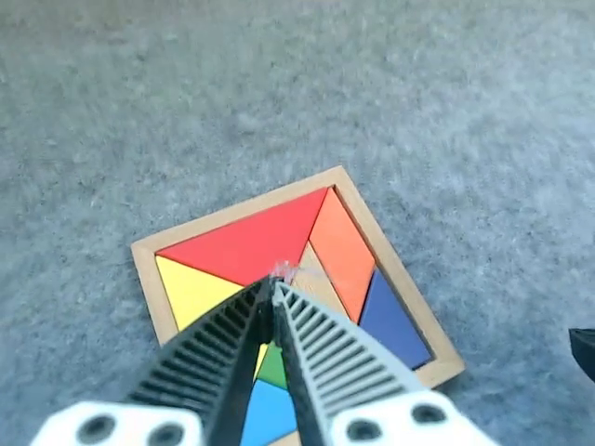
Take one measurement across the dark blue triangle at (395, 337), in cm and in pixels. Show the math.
Real size ≈ 4.0 cm
Opposite edges: (367, 293), (415, 368)
Size in the image = √((415 - 367)² + (368 - 293)²) = 89 px
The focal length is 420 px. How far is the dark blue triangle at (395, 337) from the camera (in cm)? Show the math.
Distance = focal length × real size / size in the image = 420 × 4.0 / 89 = 18.9 cm
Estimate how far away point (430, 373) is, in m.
0.189
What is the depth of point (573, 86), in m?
0.288
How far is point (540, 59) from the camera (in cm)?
30.1
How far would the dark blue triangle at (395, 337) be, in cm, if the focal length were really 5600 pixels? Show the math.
Distance = focal length × real size / size in the image = 5600 × 4.0 / 89 = 251.7 cm
